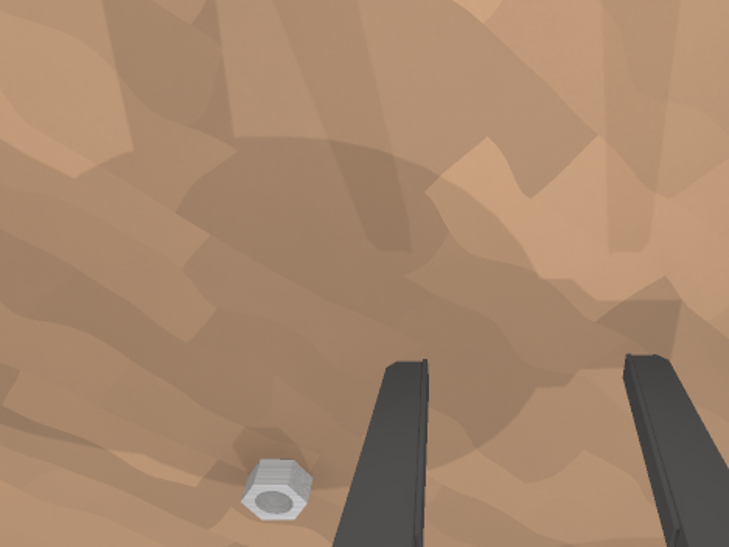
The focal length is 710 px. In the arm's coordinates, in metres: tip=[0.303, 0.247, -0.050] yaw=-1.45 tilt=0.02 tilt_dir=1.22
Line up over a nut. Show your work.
Nut: at (282, 480)
Going straight down, the gripper lands at: (521, 321)
Error right in the image ≈ -0.052 m
Error up in the image ≈ -0.040 m
Image right, in the arm's axes = (cos(yaw), sin(yaw)) = (cos(-1.45), sin(-1.45)) = (0.121, -0.993)
Image up, in the arm's axes = (-sin(yaw), cos(yaw)) = (0.993, 0.121)
Move = error right * image right + error up * image up = -0.052 * (0.121, -0.993) + (-0.040) * (0.993, 0.121) = (-0.046, 0.047) m
Goal = tip + move = (0.303, 0.247) + (-0.046, 0.047) = (0.257, 0.294) m
Distance to move = sqrt((-0.046)^2 + 0.047^2) = 0.066 m
Lined up to begin with (within 0.02 m)? 0.066 >= 0.02, so no
